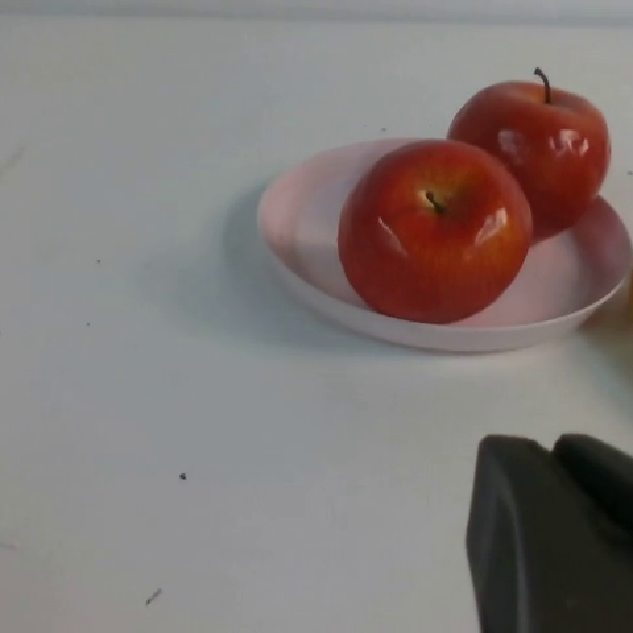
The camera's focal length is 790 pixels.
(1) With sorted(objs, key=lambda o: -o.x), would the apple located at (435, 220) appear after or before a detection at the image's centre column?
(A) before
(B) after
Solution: A
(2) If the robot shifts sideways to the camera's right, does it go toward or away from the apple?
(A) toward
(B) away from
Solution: A
